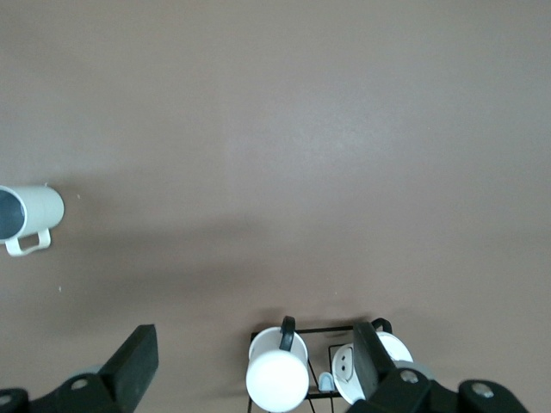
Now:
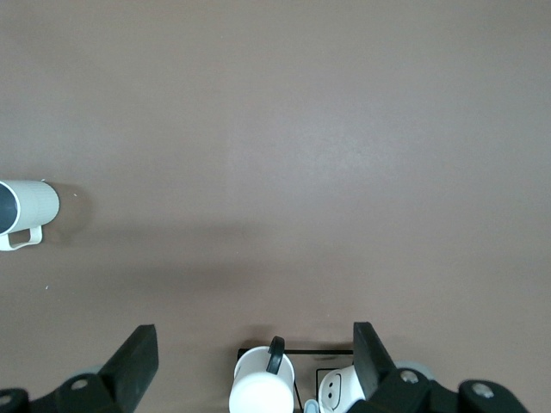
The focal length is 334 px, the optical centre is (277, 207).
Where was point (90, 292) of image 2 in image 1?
[102, 289]
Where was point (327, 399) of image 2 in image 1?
[341, 372]
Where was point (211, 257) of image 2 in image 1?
[216, 246]
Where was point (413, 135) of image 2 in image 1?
[405, 109]
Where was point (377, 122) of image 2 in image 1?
[369, 99]
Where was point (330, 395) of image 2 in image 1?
[343, 367]
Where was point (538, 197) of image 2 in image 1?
[533, 160]
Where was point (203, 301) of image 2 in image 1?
[213, 289]
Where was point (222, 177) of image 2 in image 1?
[221, 167]
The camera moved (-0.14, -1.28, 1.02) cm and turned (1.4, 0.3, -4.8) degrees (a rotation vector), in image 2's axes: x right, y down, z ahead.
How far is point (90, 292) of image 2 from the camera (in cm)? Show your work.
In image 1: (102, 289)
Lens distortion: small
Corrected for the turn = (102, 289) rotated by (-1.4, -0.3, 4.8) degrees = (92, 283)
Parallax in y = 283 − 292 = -9 px, too small to triangulate
Estimated depth ≈ 58.5 cm
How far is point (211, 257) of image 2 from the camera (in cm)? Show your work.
In image 1: (216, 246)
Lens distortion: small
Corrected for the turn = (216, 246) rotated by (-1.4, -0.3, 4.8) degrees = (211, 249)
Parallax in y = 249 − 257 = -8 px, too small to triangulate
Estimated depth ≈ 57.9 cm
